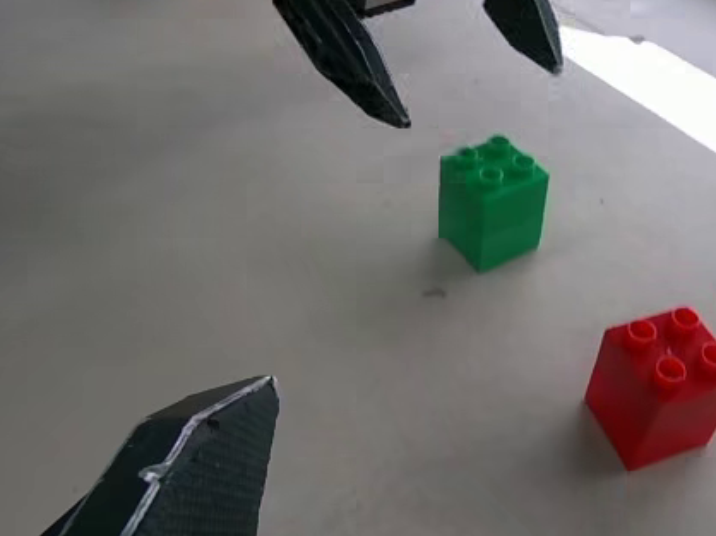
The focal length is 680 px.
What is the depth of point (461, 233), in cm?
26.9
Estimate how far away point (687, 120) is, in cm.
35.9
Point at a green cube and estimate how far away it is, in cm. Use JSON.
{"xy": [494, 187], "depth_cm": 24.9}
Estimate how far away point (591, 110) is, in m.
0.36
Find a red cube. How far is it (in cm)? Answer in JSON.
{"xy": [665, 381], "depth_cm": 19.0}
